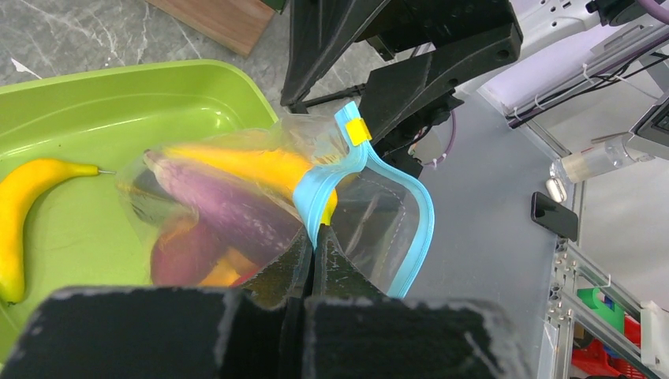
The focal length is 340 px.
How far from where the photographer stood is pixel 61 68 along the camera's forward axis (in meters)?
0.440

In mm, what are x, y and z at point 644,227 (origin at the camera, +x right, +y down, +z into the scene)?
(1118, 130, 1212)

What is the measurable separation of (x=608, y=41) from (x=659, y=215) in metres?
0.871

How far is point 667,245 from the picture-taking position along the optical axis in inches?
46.75

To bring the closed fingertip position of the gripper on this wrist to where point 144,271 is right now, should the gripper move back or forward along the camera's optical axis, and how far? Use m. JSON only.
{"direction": "forward", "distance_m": 0.253}

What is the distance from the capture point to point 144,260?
407 mm

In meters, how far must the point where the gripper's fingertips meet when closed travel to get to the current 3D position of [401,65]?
0.145

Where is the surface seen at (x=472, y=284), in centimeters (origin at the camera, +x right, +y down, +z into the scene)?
(25.3, 16.9, 61.8)

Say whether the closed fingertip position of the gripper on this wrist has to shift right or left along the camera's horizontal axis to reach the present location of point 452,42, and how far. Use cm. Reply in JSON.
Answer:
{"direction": "right", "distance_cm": 8.2}

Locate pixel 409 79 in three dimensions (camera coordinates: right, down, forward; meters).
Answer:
(0.050, -0.074, 0.225)

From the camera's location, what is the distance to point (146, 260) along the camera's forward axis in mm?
406

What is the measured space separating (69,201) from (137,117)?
0.135 m

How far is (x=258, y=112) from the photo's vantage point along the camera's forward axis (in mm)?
475

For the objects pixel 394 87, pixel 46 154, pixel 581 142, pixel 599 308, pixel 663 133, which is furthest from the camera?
pixel 581 142

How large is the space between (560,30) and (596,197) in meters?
1.129

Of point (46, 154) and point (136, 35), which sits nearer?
point (46, 154)

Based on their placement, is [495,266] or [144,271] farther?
[495,266]

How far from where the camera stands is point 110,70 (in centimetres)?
38.6

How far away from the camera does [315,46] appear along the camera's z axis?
0.621 ft

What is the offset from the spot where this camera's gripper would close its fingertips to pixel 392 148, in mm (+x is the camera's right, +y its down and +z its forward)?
(113, -95, 468)

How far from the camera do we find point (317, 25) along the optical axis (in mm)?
196

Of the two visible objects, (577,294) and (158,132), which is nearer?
(158,132)

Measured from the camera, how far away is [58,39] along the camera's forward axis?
45.0cm

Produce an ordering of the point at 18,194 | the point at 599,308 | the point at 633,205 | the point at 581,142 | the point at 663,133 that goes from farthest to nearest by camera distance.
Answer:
the point at 633,205 > the point at 581,142 > the point at 599,308 > the point at 663,133 > the point at 18,194

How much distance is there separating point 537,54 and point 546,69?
0.041 meters

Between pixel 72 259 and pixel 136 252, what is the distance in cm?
6.3
